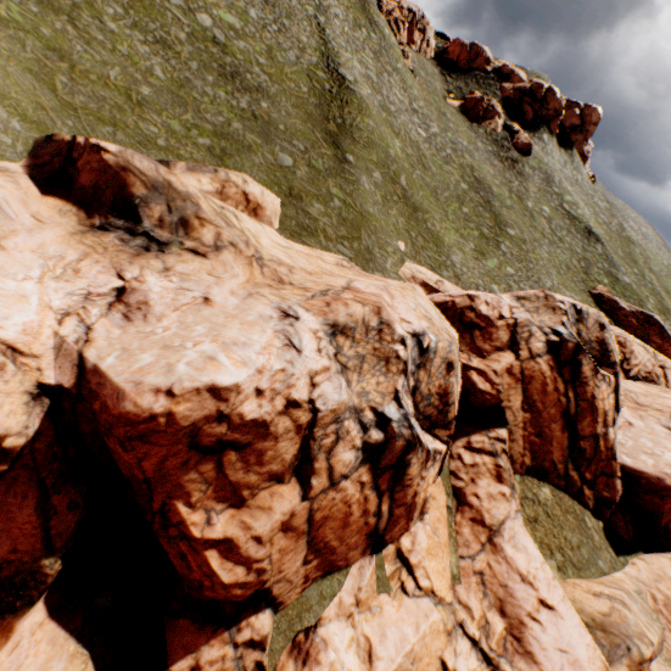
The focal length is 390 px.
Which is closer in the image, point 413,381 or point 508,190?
point 413,381

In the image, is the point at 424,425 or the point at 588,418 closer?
the point at 424,425

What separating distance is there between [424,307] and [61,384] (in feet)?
46.3

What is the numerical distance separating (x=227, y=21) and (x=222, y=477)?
1389 inches

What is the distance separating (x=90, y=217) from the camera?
15495 mm

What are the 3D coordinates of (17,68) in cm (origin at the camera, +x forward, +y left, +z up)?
(1719, 1412, 1185)

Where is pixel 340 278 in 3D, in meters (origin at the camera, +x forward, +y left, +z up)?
(18.24, -0.23, 2.68)

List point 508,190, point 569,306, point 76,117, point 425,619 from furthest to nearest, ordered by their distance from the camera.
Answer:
point 508,190 → point 569,306 → point 76,117 → point 425,619

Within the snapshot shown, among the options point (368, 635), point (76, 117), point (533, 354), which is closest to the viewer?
point (368, 635)

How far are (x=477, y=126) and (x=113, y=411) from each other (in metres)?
61.8

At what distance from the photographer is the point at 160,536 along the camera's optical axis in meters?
10.6

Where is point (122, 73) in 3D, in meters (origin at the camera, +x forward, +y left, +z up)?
(22.35, 12.29, 15.11)

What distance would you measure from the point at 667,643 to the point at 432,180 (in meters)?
37.5

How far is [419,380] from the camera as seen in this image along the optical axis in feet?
52.6

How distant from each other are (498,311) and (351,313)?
43.2ft

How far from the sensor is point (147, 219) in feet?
52.8

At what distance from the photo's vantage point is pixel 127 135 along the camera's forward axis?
20460 millimetres

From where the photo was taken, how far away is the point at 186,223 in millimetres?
16526

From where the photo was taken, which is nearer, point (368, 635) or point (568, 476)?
point (368, 635)

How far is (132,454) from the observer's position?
381 inches

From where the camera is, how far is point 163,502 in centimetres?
1037

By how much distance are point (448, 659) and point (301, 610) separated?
19.7 ft

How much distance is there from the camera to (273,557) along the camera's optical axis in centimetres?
1154
